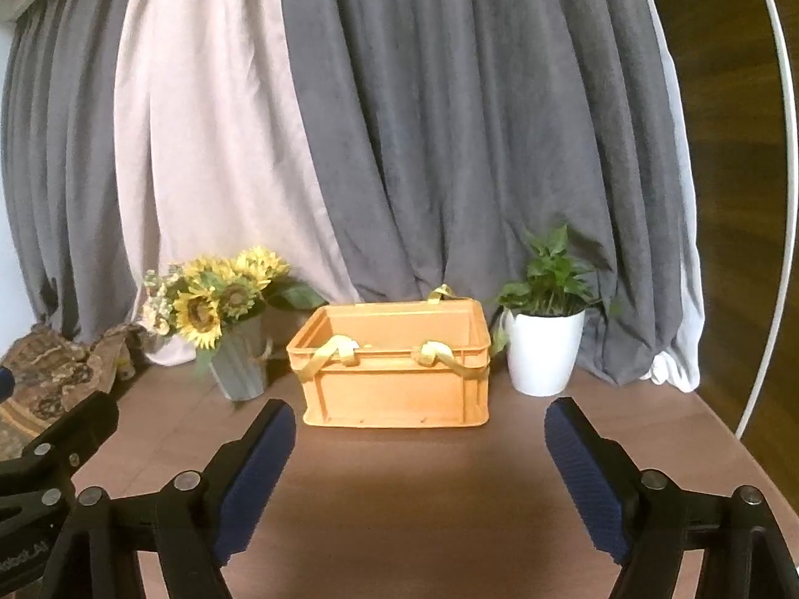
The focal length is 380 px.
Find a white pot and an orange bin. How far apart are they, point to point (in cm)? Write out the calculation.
White pot: at (541, 345), depth ≈ 56.7 cm
Orange bin: at (381, 364), depth ≈ 51.5 cm
Offset in the image plane ≈ 24.3 cm
Depth offset = 56.7 - 51.5 = 5.2 cm
Distance = √(offset in the image plane² + depth offset²) = √(24.3² + 5.2²) = 24.9 cm
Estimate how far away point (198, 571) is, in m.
0.046
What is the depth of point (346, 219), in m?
0.690
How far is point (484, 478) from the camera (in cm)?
44.6
